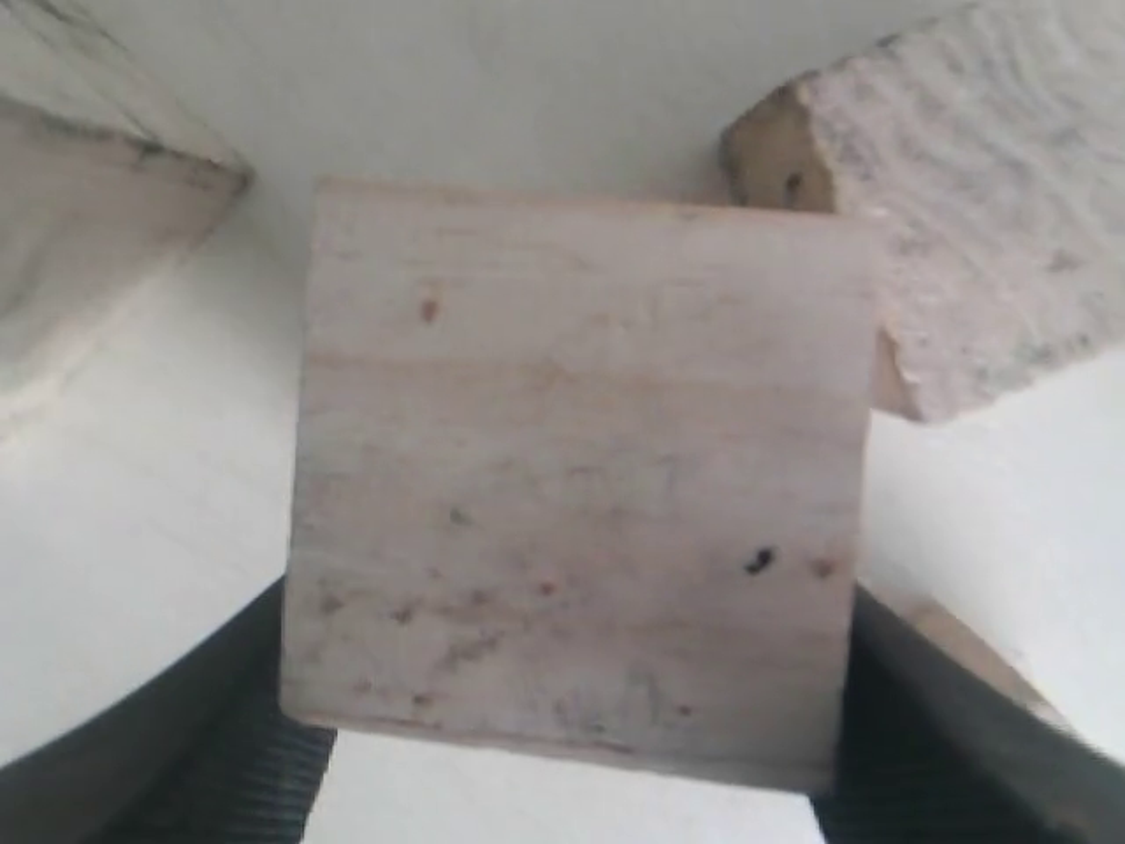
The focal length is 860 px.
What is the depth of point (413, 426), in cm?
8.6
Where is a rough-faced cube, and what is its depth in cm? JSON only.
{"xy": [950, 196], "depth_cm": 11.1}
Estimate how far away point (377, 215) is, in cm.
8.7
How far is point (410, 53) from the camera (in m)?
0.156
